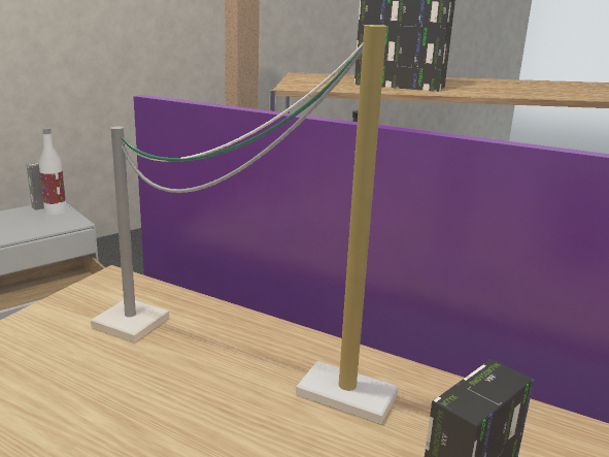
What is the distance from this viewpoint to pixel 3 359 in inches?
29.99

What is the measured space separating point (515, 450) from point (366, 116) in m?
0.32

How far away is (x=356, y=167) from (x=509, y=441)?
11.20 inches

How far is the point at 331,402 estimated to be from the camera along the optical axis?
70.9 centimetres

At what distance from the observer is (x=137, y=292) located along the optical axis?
94.9 centimetres

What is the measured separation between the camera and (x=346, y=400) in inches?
27.65

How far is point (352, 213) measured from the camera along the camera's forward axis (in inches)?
25.38

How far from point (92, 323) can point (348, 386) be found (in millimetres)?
371

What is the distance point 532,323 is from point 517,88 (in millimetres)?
696

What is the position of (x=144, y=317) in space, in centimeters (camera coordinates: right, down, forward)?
(-22.5, 12.5, 85.0)

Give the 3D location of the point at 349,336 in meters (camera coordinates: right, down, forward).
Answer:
(0.050, 0.121, 0.694)

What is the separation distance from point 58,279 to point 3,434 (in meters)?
1.51

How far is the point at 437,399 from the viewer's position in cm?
46.0

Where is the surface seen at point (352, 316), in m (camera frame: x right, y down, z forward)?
(0.053, 0.097, 0.684)

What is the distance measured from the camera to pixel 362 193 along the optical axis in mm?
632

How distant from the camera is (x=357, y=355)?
0.71m

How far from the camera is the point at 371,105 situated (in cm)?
59.9
